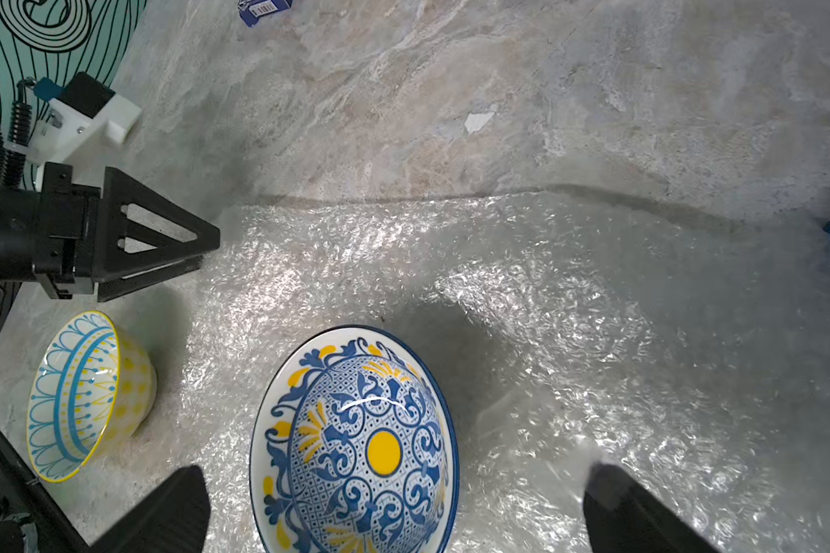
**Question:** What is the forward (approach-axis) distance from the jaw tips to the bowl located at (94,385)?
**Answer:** Still 21.3 cm.

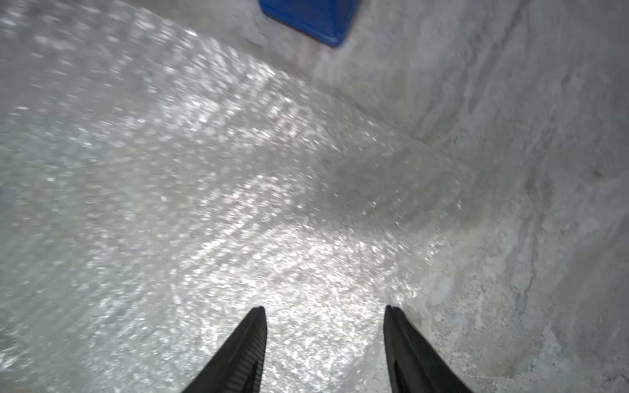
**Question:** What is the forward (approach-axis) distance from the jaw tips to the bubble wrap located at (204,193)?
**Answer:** Still 8.8 cm.

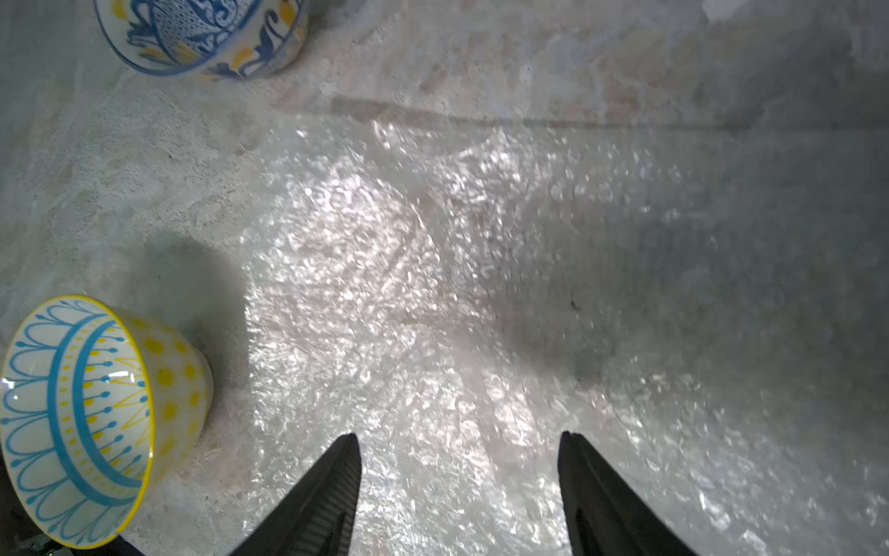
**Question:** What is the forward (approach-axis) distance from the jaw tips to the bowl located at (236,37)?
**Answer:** Still 11.8 cm.

